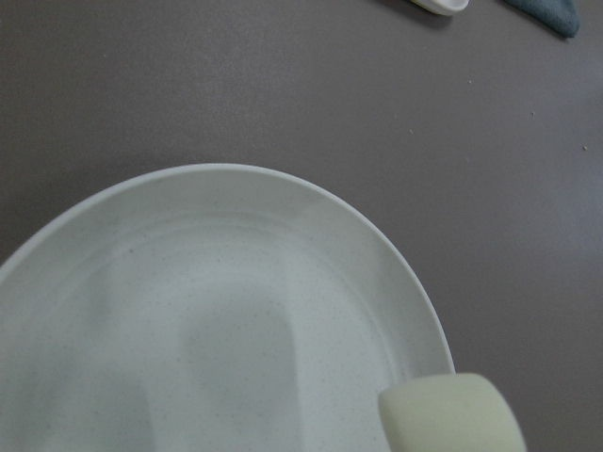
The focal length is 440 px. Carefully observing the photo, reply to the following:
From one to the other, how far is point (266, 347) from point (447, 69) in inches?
9.70

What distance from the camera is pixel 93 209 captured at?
15.0cm

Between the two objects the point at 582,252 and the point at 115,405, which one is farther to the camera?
the point at 582,252

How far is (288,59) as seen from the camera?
244mm

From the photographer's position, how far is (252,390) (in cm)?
18.2

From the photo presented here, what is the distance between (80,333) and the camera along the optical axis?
0.507ft

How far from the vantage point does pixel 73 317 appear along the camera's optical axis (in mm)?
153

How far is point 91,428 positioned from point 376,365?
0.408ft

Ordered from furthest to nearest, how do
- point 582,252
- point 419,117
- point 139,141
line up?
point 582,252
point 419,117
point 139,141

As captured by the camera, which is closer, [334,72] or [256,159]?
[256,159]

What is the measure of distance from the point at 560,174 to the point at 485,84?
4.03 inches

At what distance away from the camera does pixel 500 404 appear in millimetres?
133

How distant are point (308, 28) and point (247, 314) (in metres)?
0.172

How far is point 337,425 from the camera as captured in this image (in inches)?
7.76

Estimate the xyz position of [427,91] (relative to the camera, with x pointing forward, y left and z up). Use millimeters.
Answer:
(302, -86, 94)

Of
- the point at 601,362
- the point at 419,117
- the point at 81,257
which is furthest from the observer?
the point at 601,362

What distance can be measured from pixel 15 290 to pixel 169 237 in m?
0.056

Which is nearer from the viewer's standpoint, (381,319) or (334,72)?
(381,319)

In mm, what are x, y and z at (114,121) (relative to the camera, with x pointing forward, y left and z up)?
(184, 79, 45)

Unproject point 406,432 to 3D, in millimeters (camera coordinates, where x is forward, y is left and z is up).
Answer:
(129, -31, -60)

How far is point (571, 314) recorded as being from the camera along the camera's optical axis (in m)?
0.321

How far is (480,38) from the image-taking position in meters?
0.359

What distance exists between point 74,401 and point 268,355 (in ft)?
0.247
